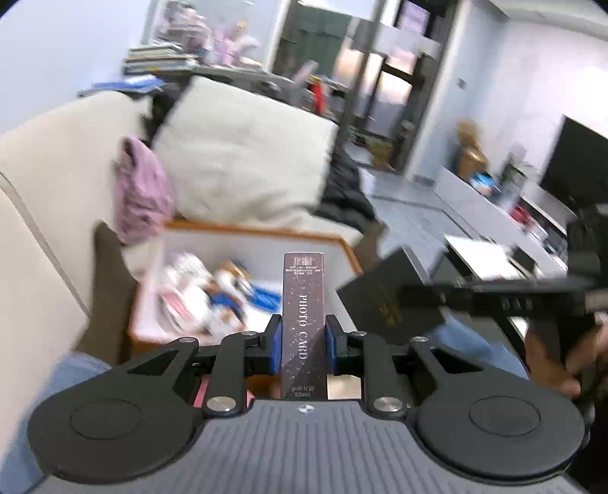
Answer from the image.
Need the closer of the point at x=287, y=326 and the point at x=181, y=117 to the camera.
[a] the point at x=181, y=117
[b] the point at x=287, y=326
b
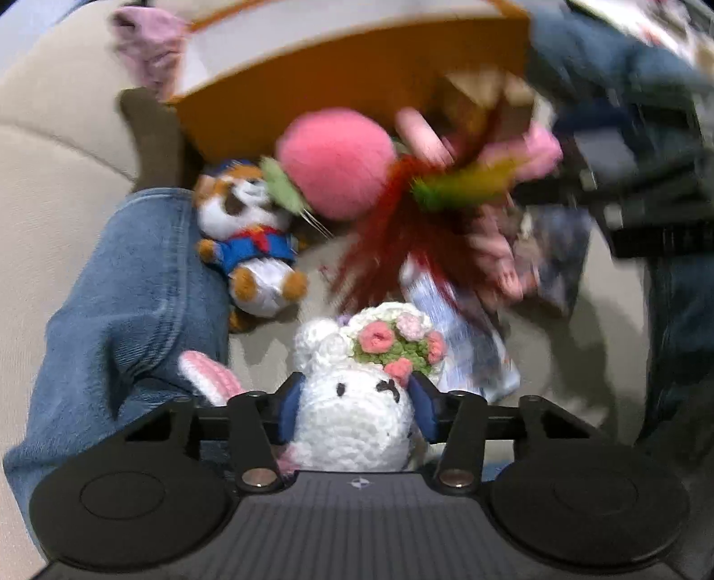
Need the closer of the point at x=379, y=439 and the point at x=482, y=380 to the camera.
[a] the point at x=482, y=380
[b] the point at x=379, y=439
b
